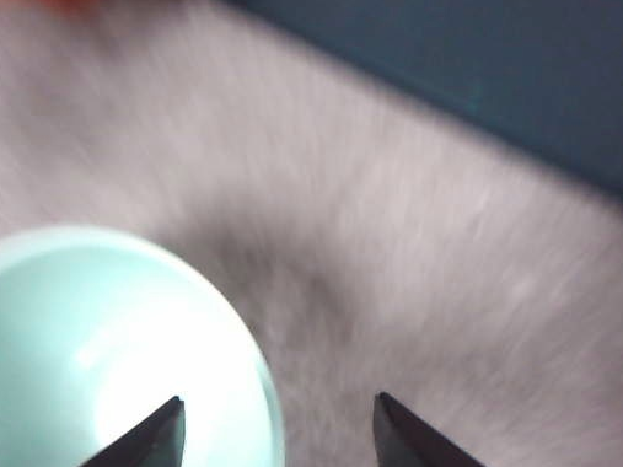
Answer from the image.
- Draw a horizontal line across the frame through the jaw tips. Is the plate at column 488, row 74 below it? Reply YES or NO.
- NO.
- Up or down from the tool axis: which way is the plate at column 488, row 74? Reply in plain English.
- It's up in the gripper's frame.
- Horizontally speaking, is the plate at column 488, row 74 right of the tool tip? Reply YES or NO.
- YES
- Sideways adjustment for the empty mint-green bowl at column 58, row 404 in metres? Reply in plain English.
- Roughly 0.082 metres to the left.
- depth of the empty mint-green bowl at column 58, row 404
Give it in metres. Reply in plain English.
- Roughly 0.208 metres from the viewpoint.
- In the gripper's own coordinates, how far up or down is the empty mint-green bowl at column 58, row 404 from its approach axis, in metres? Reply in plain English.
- It's 0.046 metres down in the gripper's frame.
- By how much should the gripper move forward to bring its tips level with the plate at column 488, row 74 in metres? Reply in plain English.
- About 0.096 metres, forward only.
